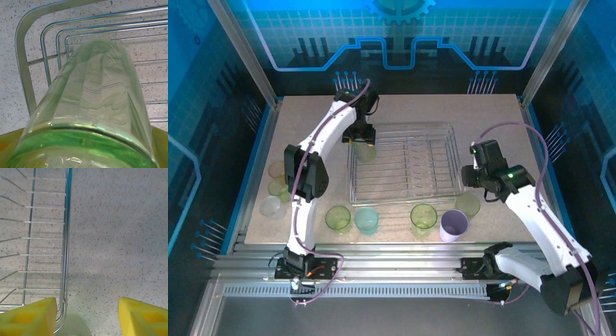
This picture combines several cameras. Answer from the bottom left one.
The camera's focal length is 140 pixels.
What's the range from the camera to the spot at pixel <13, 279> (metres)? Just the number. Answer: 0.262
How far away does the spot at pixel <140, 184> sit from the point where this was shot (metres)? Just the number. Answer: 0.300
What depth would a depth sensor at the camera report for the speckled table @ <130, 238> (metres)? Just the number. Answer: 0.280
Range to the spot at pixel <20, 234> (metres)? Just the number. Answer: 0.276
Depth check: which is nearer the camera, the spot at pixel <9, 316> or the spot at pixel <43, 267>? Answer: spot at pixel <9, 316>
Compute the depth of the spot at pixel <6, 323> in camera coordinates. Measure in metres. Just the number. Answer: 0.060
How far is the spot at pixel <114, 203> from me, looking through this camera (metres)? Just the number. Answer: 0.292
